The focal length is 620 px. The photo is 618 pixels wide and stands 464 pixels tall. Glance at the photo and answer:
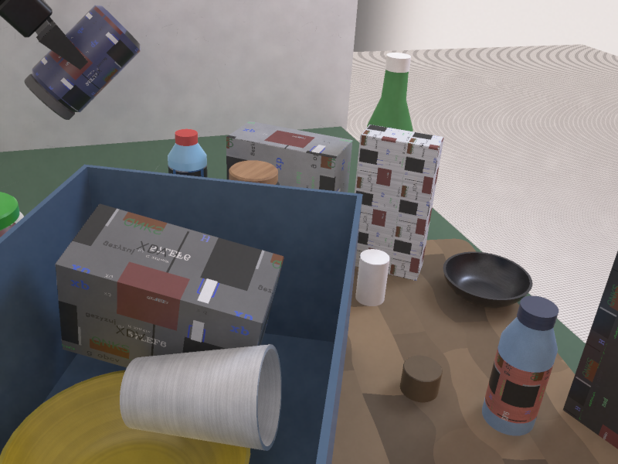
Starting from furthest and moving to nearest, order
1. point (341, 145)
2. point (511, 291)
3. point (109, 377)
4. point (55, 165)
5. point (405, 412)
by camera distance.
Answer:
point (55, 165)
point (341, 145)
point (511, 291)
point (405, 412)
point (109, 377)

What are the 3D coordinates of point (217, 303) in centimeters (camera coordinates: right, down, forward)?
(-6.5, 5.1, 44.4)

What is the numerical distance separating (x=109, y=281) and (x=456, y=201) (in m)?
2.562

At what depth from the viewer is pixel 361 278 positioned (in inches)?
27.15

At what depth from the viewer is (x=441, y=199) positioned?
2875 millimetres

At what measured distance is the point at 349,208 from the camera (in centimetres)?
56.2

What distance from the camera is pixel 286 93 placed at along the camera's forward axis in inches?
44.99

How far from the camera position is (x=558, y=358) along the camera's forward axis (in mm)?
639

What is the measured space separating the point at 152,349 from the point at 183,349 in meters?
0.026

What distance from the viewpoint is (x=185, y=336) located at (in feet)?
1.524

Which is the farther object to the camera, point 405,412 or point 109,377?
point 405,412

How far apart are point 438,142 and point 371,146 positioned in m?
0.072

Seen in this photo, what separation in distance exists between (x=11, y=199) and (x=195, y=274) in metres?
0.287

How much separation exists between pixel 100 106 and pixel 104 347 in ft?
2.135

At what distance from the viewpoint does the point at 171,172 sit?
2.771 feet

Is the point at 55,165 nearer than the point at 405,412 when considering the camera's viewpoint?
No

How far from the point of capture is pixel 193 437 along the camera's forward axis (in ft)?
1.452

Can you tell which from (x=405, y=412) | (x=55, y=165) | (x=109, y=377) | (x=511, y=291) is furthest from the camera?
(x=55, y=165)

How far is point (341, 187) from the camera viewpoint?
2.784 feet

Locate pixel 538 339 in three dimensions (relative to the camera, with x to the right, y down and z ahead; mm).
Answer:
(184, 86, 501)

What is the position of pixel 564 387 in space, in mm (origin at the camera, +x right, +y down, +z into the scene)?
(246, 149, 602)

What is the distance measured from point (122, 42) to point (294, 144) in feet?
0.859
